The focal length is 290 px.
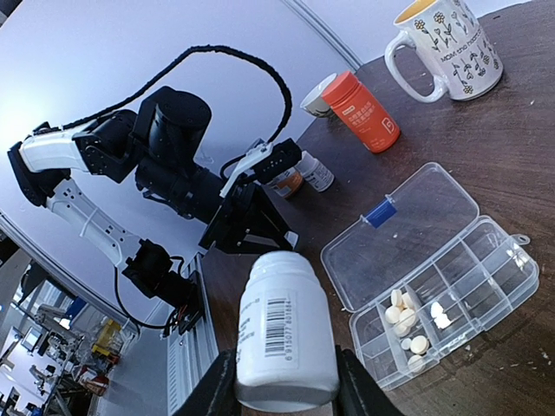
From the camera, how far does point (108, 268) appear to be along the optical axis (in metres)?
0.690

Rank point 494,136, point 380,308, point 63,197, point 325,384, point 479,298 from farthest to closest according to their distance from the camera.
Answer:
point 63,197 → point 494,136 → point 380,308 → point 479,298 → point 325,384

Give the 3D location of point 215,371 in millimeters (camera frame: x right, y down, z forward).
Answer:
(-19, 49, 76)

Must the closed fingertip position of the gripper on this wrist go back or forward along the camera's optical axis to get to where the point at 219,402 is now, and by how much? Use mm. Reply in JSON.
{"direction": "back", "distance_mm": 31}

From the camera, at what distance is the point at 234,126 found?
0.745 m

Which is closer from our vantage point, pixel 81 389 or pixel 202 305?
pixel 202 305

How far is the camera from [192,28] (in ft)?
2.191

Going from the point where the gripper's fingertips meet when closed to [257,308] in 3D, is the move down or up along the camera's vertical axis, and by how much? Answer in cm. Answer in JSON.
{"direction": "up", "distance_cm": 2.2}

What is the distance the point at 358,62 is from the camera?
2.662 feet

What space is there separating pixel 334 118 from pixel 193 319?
1.640 ft

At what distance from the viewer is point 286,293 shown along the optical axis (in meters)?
0.091

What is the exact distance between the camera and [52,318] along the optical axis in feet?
3.264

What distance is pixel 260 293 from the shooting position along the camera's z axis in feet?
0.307

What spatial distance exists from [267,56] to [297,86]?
0.395 feet

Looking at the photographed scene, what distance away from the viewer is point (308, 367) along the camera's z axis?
0.231ft

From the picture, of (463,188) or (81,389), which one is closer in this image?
(463,188)

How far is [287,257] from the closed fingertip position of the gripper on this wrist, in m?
0.039

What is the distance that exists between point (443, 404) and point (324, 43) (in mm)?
905

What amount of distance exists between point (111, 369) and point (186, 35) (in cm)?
100.6

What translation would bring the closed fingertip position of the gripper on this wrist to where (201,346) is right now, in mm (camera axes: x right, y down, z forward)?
(-121, 154, 302)

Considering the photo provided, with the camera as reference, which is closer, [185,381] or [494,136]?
[494,136]

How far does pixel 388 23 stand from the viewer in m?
0.599

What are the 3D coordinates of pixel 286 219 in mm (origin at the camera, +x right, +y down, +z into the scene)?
(8, 22, 467)

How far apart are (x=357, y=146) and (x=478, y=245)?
0.296 meters

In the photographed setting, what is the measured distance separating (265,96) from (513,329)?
29.73 inches

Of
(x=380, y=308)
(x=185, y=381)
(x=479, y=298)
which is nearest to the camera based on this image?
(x=479, y=298)

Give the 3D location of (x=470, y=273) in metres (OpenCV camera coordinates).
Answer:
(0.125, 0.045, 0.164)
